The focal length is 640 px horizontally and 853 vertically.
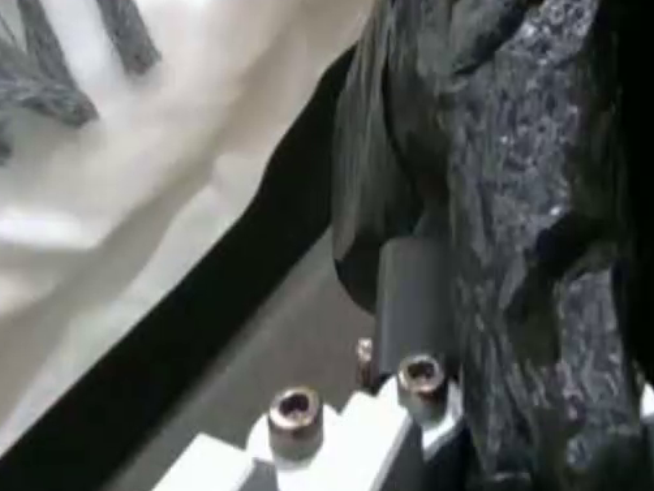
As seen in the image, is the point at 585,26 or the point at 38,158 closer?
the point at 585,26

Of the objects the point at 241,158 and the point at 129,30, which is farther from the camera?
the point at 241,158

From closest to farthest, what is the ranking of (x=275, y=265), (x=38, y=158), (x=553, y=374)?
(x=553, y=374) → (x=38, y=158) → (x=275, y=265)

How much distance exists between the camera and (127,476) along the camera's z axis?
0.369 m

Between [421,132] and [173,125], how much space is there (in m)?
0.207

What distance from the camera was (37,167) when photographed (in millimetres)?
264

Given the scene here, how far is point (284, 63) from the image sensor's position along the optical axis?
0.352 meters

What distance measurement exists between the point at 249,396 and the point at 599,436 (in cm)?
35.8

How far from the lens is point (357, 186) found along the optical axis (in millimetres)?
153

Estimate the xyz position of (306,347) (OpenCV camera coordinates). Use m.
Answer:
(-0.012, 0.053, 0.452)

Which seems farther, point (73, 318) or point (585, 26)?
point (73, 318)

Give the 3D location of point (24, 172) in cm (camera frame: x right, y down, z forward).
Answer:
(-11.4, -2.1, 26.2)

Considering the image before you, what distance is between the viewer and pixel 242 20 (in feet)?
1.051

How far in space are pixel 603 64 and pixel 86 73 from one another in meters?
0.229

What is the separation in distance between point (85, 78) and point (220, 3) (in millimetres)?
70

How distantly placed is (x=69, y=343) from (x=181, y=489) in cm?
22.4

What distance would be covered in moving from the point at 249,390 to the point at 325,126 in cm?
13.8

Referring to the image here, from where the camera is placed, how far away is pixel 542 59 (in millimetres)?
92

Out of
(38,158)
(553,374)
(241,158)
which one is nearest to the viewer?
(553,374)

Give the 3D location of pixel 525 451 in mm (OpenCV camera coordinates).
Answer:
(28, 22, 87)

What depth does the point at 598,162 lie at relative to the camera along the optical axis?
0.088 metres

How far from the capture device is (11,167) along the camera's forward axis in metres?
0.259

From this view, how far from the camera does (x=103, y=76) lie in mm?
275
